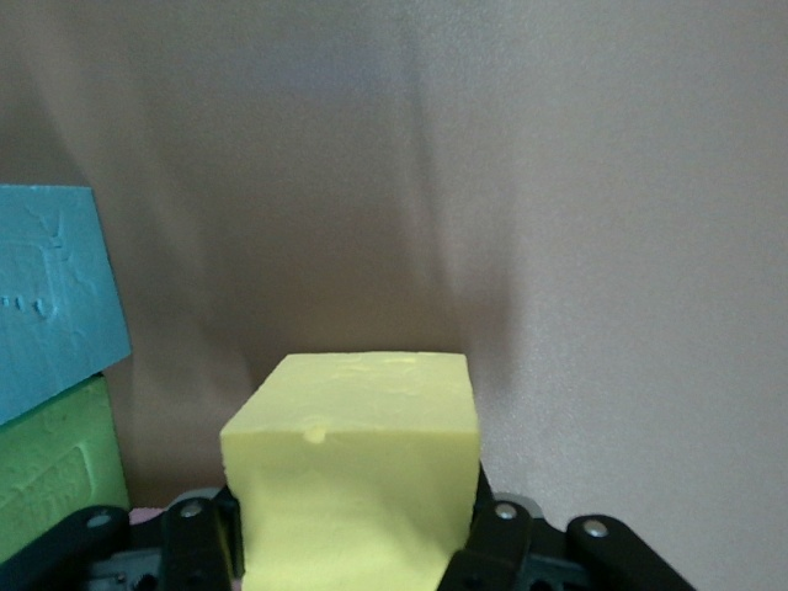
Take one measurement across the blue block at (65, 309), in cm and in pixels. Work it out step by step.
Physical span ≈ 6.4 cm
Opposite edges: (65, 187), (65, 389)
Apparent span = 389 - 187 = 202 px
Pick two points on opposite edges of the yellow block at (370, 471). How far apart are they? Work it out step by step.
Physical span ≈ 6.1 cm
Opposite edges: (225, 471), (477, 471)
Apparent span = 477 - 225 = 252 px
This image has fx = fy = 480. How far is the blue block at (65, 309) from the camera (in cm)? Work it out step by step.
Depth = focal length × physical span / apparent span = 480 × 6.4 / 202 = 15.2 cm
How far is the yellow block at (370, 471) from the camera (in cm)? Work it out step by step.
Depth = focal length × physical span / apparent span = 480 × 6.1 / 252 = 11.6 cm
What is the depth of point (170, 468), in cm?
18.6
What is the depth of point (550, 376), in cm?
16.9
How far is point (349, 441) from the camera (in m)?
0.112
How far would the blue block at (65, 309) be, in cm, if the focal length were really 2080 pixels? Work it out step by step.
Depth = focal length × physical span / apparent span = 2080 × 6.4 / 202 = 65.9 cm
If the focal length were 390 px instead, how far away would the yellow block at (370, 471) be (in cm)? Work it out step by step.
Depth = focal length × physical span / apparent span = 390 × 6.1 / 252 = 9.4 cm
